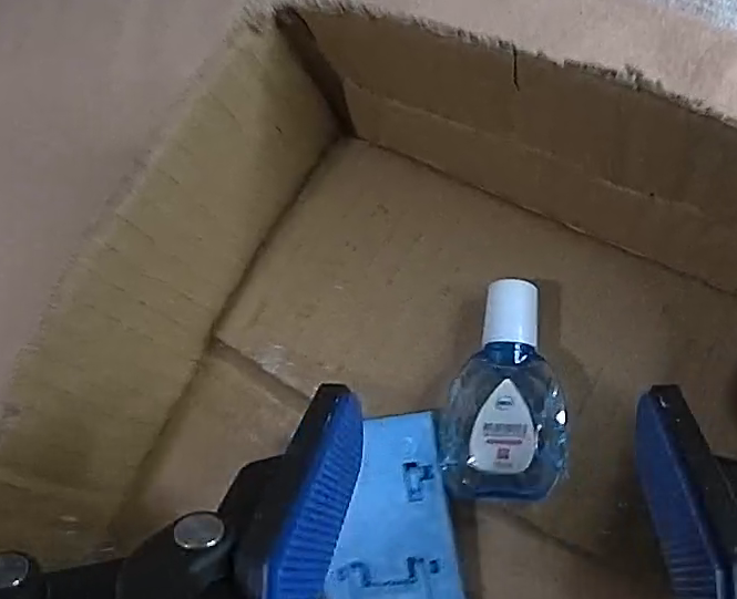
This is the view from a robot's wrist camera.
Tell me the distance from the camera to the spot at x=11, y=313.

Close to 9.9 inches.

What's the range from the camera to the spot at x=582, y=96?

Estimated at 5.5 inches.

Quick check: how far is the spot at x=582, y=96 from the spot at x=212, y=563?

The distance is about 4.7 inches.

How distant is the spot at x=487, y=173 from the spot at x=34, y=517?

It's about 6.6 inches.

